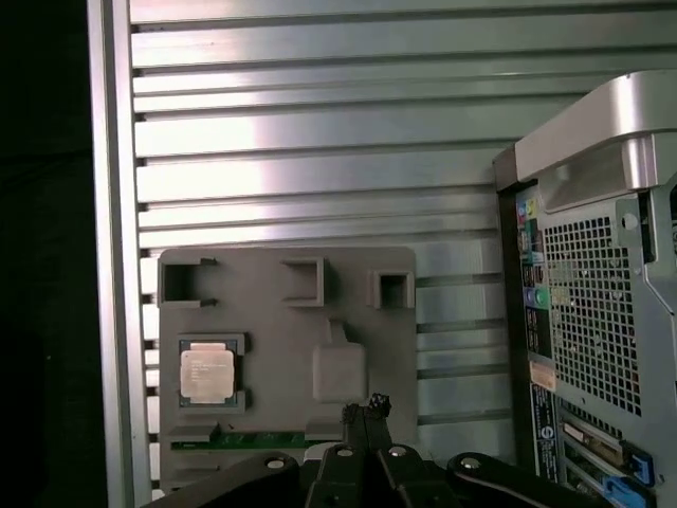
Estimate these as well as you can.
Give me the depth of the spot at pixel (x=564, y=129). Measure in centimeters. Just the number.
25.0
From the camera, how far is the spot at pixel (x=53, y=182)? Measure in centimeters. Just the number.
119.6
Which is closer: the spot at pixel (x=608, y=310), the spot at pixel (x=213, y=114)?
spot at pixel (x=608, y=310)
